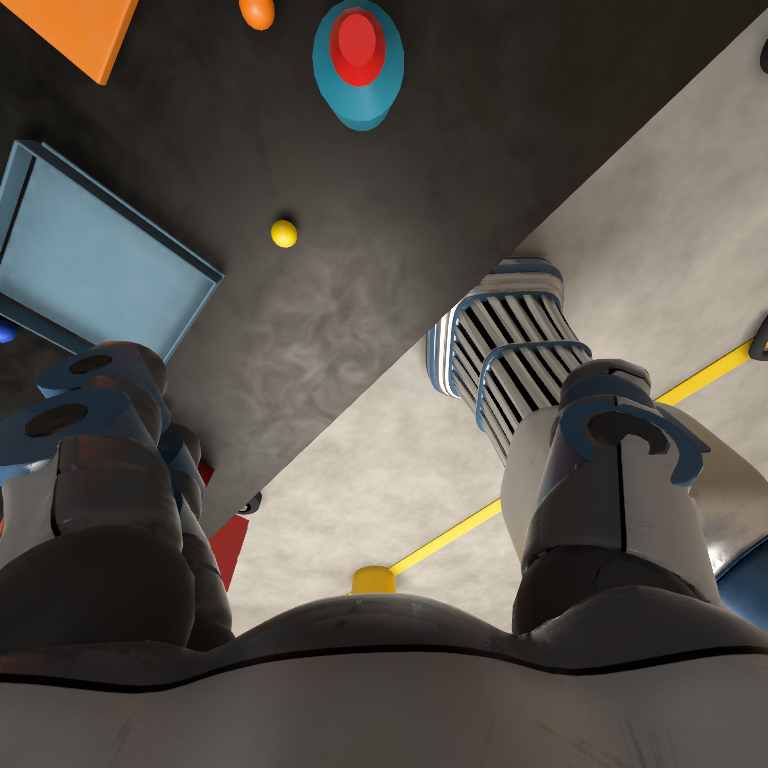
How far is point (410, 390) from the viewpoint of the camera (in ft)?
5.266

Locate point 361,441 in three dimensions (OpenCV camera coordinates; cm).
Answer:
(-11.4, 29.1, 176.5)

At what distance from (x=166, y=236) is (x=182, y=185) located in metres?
0.063

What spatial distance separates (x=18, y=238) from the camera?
1.426 ft

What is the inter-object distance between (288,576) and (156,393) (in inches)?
108.56

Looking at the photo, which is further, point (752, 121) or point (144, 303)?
point (752, 121)

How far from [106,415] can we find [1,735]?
0.049m

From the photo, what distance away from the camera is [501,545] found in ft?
7.661

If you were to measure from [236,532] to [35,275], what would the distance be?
1531 mm

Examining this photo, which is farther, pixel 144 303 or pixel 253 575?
pixel 253 575

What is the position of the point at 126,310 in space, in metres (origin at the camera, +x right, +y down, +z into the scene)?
(-0.363, -0.104, 0.491)

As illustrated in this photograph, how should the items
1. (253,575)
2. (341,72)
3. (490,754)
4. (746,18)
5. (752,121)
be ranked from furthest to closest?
(253,575) > (752,121) > (746,18) > (341,72) > (490,754)

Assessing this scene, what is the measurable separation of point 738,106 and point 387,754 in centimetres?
175.3

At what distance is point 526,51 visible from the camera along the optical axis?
363mm

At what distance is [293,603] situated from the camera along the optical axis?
2.637 meters

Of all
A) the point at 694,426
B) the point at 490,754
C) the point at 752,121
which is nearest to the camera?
the point at 490,754

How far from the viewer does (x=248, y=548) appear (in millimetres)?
2225

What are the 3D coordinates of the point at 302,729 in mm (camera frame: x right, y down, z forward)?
(-6, 25, 25)

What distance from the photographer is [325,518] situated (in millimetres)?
2092

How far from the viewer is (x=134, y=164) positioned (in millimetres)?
401

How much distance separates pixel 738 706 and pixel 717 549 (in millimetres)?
708

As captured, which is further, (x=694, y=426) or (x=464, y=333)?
(x=464, y=333)

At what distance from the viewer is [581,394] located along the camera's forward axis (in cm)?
9.6
